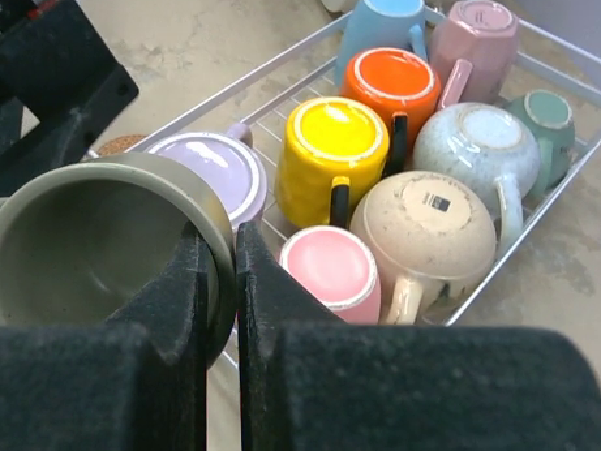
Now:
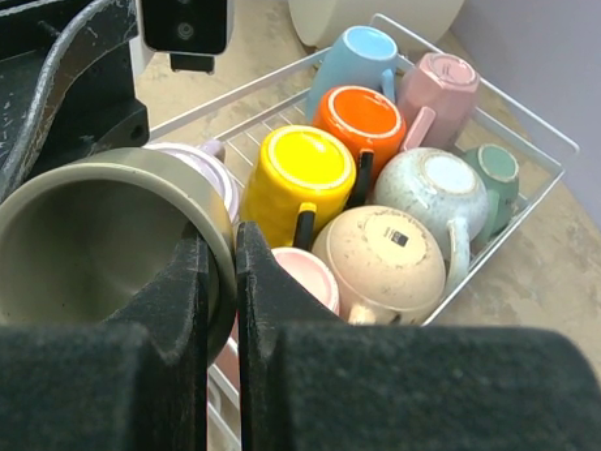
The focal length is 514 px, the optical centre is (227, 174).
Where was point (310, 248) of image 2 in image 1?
[348, 222]
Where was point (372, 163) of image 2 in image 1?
[406, 127]
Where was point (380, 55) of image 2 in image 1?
[405, 11]
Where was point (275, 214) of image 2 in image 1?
[309, 191]
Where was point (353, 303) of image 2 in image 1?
[398, 275]
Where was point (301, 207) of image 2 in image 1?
[334, 182]
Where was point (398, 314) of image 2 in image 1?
[446, 283]
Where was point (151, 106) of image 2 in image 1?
[177, 95]
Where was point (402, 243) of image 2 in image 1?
[443, 208]
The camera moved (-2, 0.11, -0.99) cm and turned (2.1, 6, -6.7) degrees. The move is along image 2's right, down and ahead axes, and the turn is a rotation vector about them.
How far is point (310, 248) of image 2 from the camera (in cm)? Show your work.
Same point in image 1: (348, 222)
Lens distortion: small
With the camera's turn undone = (348, 222) rotated by (-2.1, -6, 6.7) degrees = (286, 251)
Disparity in x = 286 - 310 = -24 px
Pixels from centre = 286 - 227 = 59 px
Depth = (focal length * move right - pixels from centre * move ahead) / disparity = (514 * (-2) - 59 * (-0.99)) / (-24) = (-1028 - (-58.41)) / (-24) = -969.59 / (-24) = 40.4 cm
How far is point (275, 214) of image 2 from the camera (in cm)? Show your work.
Same point in image 1: (309, 191)
Lens distortion: small
With the camera's turn undone = (309, 191) rotated by (-2.1, -6, 6.7) degrees = (251, 216)
Disparity in x = 251 - 275 = -24 px
Pixels from centre = 251 - 227 = 24 px
Depth = (focal length * move right - pixels from centre * move ahead) / disparity = (514 * (-2) - 24 * (-0.99)) / (-24) = (-1028 - (-23.76)) / (-24) = -1004.24 / (-24) = 41.8 cm
